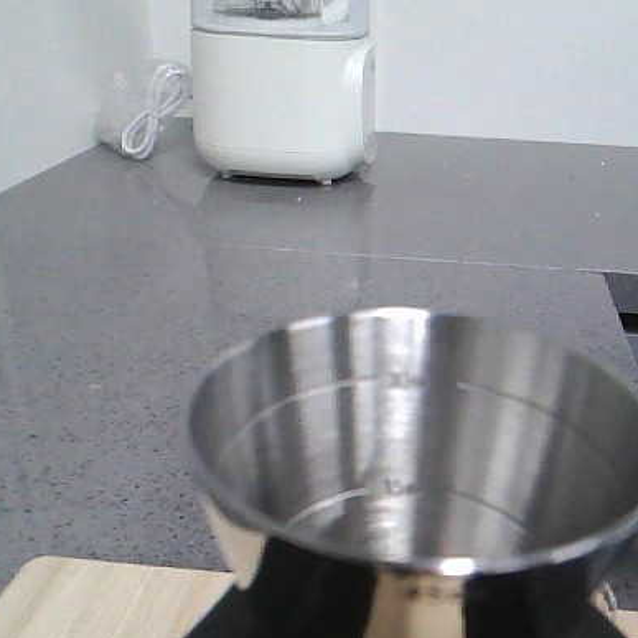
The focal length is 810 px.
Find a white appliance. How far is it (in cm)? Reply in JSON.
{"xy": [281, 66], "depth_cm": 83.1}
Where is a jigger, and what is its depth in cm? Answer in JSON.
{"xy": [424, 482], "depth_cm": 12.0}
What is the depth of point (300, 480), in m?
0.11
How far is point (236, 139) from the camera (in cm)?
86.7
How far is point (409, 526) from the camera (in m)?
0.12
